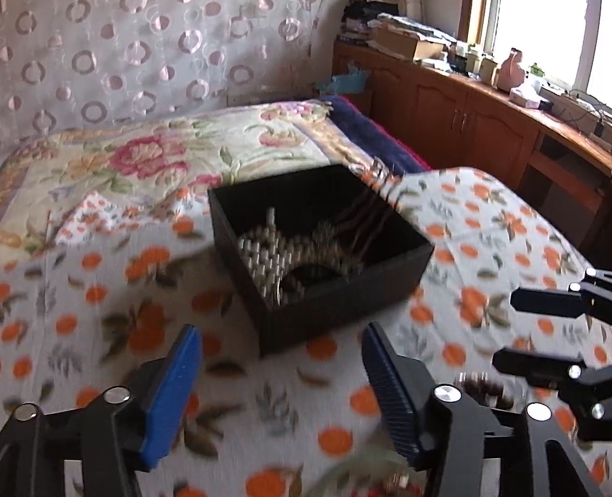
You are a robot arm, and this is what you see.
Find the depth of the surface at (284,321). Roughly 0.189 m
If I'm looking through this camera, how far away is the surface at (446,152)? Roughly 1.494 m
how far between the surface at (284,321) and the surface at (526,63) Roughly 1.740 m
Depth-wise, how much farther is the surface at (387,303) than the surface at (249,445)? Roughly 0.077 m
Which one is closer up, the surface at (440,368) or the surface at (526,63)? The surface at (440,368)
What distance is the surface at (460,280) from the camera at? Roughly 0.280 m
